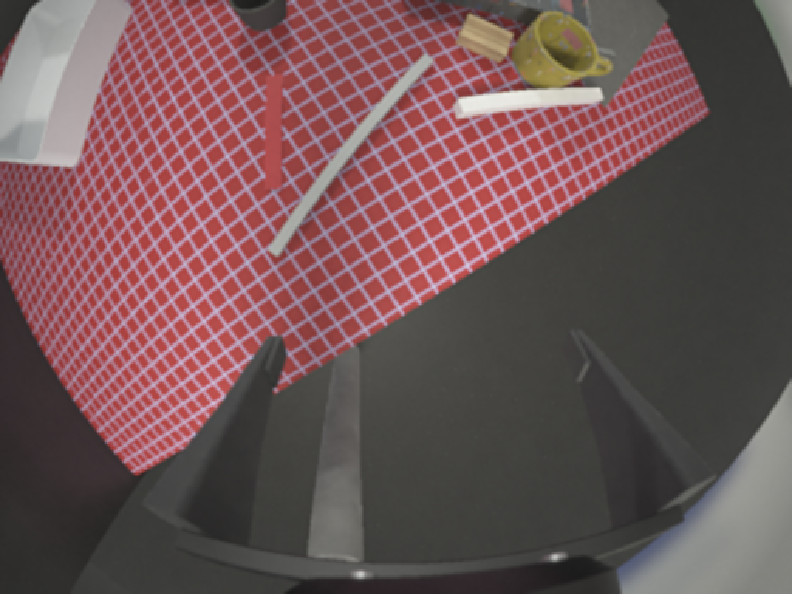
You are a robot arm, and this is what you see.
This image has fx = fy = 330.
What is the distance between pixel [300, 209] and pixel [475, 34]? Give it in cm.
24.0
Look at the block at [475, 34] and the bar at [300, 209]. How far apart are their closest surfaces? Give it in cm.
3.8
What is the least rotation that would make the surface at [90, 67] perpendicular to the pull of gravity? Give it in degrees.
90
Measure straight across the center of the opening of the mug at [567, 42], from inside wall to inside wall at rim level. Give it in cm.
6.4
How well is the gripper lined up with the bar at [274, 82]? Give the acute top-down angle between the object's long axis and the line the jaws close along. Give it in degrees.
89
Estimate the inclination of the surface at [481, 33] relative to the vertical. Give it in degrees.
89
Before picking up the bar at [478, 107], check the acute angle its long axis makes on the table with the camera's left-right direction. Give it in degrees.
16
